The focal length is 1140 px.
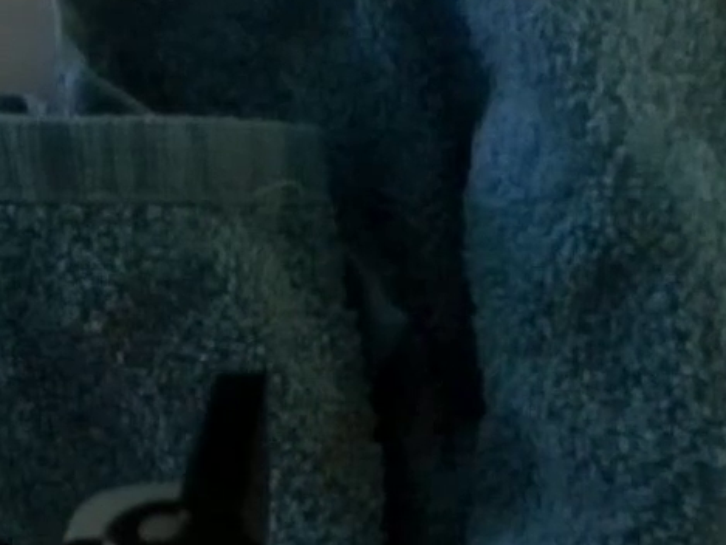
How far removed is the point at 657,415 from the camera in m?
0.171

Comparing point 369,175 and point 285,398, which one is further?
point 369,175

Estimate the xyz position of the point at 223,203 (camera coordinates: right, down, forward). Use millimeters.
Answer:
(-22, -11, 183)

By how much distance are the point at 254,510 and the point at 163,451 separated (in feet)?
0.193

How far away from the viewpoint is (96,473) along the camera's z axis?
19.3 cm

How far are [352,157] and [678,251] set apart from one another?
0.064 metres

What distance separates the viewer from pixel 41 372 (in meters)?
0.189

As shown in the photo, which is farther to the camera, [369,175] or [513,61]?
[369,175]

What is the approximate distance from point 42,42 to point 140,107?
45 mm

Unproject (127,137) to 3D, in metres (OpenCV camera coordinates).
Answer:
(-0.037, -0.021, 0.179)

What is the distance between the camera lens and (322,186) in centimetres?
19.3

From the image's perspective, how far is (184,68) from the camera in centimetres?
20.9

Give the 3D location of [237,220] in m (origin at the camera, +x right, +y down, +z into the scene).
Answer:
(-0.020, -0.008, 0.183)

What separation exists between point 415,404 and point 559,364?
0.110ft

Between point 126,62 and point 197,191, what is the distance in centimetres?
4.0

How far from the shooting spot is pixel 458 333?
0.654 feet

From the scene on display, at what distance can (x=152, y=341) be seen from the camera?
0.184 meters

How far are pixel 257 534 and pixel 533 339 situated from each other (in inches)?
2.41

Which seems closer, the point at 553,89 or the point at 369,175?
the point at 553,89

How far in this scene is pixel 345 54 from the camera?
0.672ft

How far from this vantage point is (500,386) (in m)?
0.181
